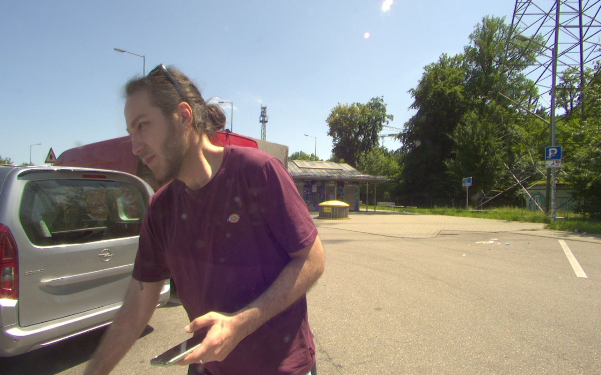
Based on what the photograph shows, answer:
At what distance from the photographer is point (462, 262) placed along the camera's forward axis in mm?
7981

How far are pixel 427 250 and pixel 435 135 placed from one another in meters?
43.6

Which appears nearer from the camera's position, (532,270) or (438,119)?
(532,270)

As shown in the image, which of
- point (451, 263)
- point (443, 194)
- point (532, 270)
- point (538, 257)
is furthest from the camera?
point (443, 194)

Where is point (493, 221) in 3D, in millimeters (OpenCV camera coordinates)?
(11665, 1983, 21119)

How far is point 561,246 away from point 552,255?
2.20 meters

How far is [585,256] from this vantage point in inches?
352

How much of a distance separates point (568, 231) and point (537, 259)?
864 centimetres

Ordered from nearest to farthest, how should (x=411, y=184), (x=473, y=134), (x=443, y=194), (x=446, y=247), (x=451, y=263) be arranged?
(x=451, y=263), (x=446, y=247), (x=473, y=134), (x=443, y=194), (x=411, y=184)

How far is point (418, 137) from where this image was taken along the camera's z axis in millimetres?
55326

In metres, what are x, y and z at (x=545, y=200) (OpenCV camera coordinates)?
(25.66, 1.36, 36.88)

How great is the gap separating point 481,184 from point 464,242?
24074mm

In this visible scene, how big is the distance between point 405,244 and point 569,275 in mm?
4917

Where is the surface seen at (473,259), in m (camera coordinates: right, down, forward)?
(4.17, 1.69, 8.39)

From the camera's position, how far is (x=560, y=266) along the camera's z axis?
7609 millimetres

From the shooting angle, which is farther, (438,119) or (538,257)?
(438,119)

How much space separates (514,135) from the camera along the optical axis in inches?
1929

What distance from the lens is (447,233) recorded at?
47.9 ft

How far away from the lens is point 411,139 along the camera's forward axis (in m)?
54.4

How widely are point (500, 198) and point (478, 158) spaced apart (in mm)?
20830

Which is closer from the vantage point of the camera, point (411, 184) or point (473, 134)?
point (473, 134)

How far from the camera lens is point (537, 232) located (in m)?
14.9

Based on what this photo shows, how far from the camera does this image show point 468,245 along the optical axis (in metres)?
11.1
